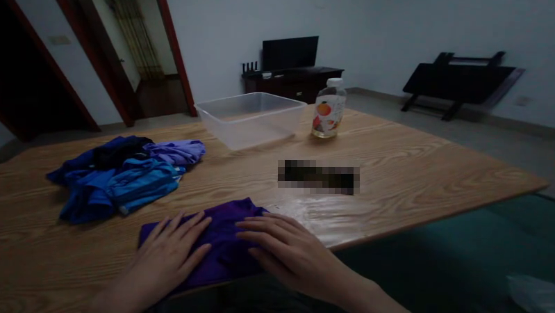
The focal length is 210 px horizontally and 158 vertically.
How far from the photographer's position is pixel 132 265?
25.9cm

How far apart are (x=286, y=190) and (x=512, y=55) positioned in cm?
258.4

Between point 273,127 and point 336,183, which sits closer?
point 336,183

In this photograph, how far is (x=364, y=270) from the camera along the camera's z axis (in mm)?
671

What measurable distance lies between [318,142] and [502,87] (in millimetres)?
2290

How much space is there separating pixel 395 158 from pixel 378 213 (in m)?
0.250

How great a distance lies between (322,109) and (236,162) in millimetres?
339

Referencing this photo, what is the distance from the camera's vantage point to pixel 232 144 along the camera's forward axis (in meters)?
0.691

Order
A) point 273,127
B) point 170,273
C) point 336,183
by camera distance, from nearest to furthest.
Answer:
point 170,273
point 336,183
point 273,127

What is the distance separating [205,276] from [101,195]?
294mm

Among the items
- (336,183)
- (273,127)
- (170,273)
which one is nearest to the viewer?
(170,273)

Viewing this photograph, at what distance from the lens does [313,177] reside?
0.580m

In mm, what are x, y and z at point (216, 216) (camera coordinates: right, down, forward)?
(-117, 151, 396)

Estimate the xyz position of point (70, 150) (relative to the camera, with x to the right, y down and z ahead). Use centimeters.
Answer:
(-73.5, -2.8, 62.4)

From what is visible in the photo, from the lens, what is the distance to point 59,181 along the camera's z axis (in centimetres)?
48.3

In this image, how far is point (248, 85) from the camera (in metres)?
2.589

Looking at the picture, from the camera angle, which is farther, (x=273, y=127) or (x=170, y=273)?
(x=273, y=127)

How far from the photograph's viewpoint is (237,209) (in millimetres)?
414

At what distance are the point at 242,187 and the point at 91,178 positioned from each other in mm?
338

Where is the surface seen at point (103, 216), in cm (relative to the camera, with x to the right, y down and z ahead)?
(-36.7, 17.0, 39.0)

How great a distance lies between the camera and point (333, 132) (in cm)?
75.8

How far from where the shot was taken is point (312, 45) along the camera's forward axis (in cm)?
265.6
